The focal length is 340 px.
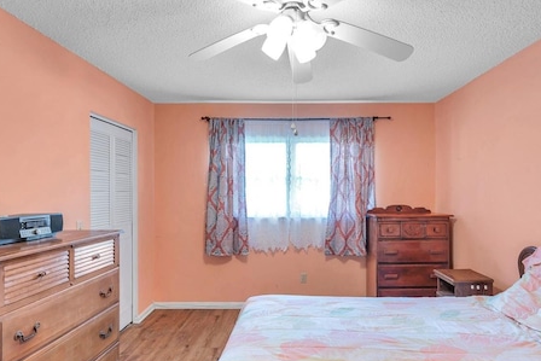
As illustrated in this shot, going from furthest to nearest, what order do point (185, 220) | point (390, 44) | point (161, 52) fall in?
point (185, 220)
point (161, 52)
point (390, 44)

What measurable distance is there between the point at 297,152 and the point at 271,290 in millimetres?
1668

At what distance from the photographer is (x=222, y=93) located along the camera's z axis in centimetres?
379

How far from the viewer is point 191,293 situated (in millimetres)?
4140

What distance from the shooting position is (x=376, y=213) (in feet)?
12.6

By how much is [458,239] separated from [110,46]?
11.8ft

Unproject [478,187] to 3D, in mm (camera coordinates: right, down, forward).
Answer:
(1930, 68, 3050)

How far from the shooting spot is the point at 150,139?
13.6 feet

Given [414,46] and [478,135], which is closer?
[414,46]

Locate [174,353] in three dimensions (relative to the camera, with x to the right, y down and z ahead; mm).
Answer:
(-834, 1516, 3018)

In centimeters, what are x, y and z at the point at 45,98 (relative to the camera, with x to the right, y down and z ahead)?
(-152, -55, 243)

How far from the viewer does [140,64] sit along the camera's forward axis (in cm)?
294

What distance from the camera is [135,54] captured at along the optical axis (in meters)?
2.74

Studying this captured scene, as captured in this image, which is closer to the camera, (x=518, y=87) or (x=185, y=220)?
(x=518, y=87)

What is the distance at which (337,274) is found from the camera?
13.2 ft

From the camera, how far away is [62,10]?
209 centimetres

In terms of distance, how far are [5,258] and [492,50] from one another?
126 inches

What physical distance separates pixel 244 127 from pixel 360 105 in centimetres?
141

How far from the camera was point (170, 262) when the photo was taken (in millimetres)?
4173

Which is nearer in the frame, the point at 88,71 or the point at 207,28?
the point at 207,28

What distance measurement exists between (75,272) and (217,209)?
7.24 ft

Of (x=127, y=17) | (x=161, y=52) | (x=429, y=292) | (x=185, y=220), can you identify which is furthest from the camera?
(x=185, y=220)

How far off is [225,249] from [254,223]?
0.44 metres
